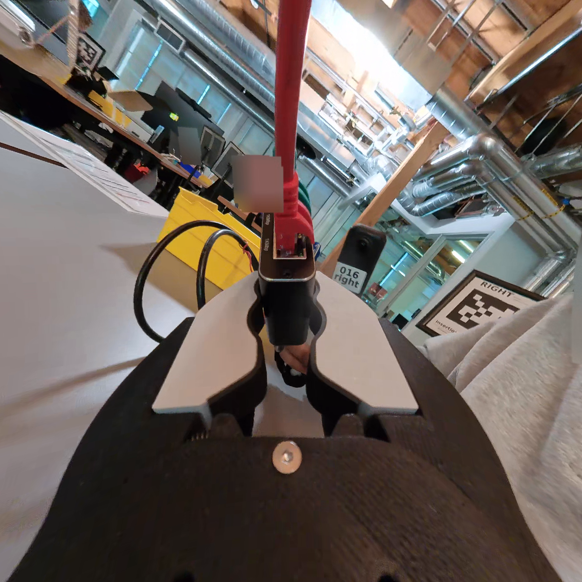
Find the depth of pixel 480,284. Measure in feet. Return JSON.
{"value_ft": 2.8}

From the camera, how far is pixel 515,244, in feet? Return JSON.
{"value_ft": 9.0}

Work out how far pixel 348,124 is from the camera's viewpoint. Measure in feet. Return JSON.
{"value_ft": 14.3}

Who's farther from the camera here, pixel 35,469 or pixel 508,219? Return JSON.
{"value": "pixel 508,219"}

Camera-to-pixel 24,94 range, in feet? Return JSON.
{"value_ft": 5.7}

